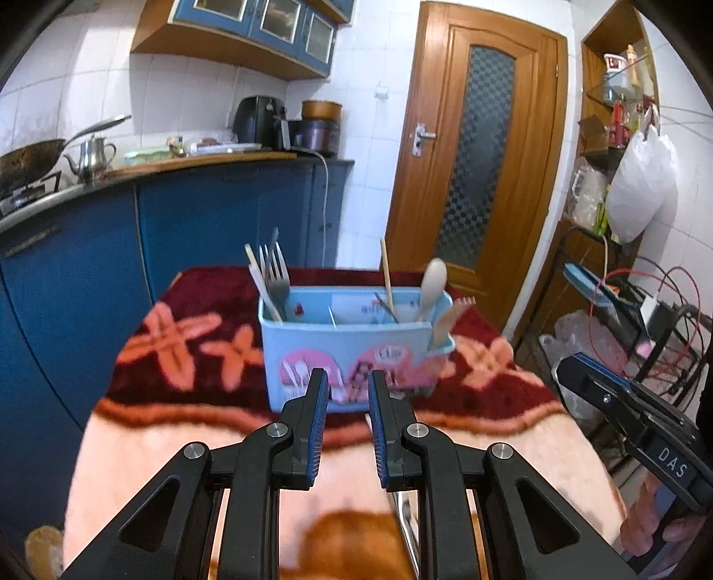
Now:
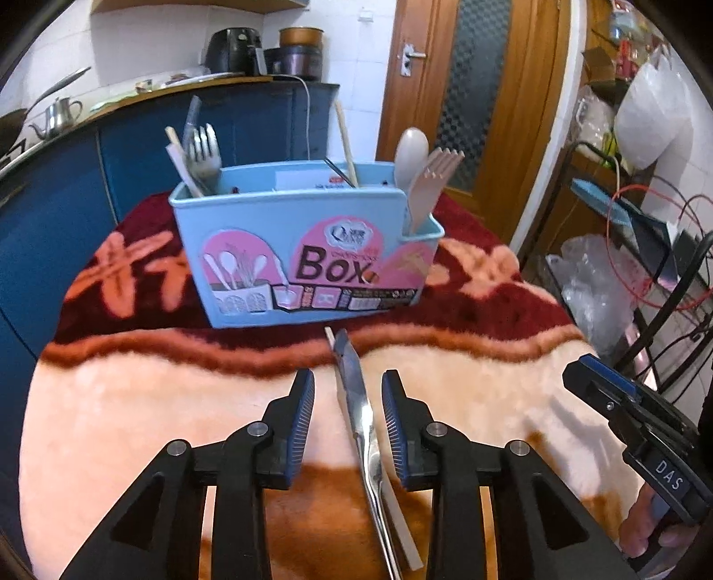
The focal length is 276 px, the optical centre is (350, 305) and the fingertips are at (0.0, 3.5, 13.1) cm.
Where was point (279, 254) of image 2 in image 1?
[341, 367]
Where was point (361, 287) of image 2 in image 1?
[393, 387]
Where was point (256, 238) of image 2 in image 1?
[325, 355]
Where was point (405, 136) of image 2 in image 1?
[430, 266]
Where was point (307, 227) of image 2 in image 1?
[363, 350]
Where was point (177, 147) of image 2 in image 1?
[258, 269]
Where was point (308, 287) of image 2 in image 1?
[355, 386]
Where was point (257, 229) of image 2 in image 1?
[327, 349]
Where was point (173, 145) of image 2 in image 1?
[253, 266]
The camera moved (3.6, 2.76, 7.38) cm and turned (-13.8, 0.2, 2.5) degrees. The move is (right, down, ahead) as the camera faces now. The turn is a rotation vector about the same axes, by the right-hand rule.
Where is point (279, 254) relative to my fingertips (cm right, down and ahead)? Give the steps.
Same point in image 1: (341, 367)
Lens distortion: small
Without the rotation = (341, 367) rotated by (13.8, -0.2, -2.5) degrees = (341, 300)
Parallax in x = 341 - 279 = 62 px
Pixels from centre = 341 - 350 = -9 px
Depth = (focal length * move right - pixels from centre * move ahead) / parallax = (276 * 3.6 - (-9) * 7.38) / 62 = (993.6 - (-66.42)) / 62 = 1060.02 / 62 = 17.1 cm
Right of the camera ~ -4.6 cm
Down from the camera ~ -3.2 cm
From the fingertips = (right, down, depth) - fingertips = (-4.6, -3.2, 17.1) - (0.0, 3.5, 13.1) = (-4.6, -6.7, 4.0) cm
Would the fingertips close on that exact spot? no
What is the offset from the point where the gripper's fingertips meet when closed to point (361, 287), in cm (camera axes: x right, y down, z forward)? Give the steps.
Same point in image 1: (393, 387)
Lens distortion: too large to triangulate
Estimated depth ~ 20.4 cm
Right of the camera = (x - centre x) * depth / focal length = (361 - 350) * 20.4 / 276 = 0.8 cm
Down from the camera = (y - centre y) * depth / focal length = (287 - 305) * 20.4 / 276 = -1.3 cm
From the fingertips = (right, down, depth) - fingertips = (0.8, -1.3, 20.4) - (0.0, 3.5, 13.1) = (0.8, -4.8, 7.3) cm
Would the fingertips close on that exact spot? no
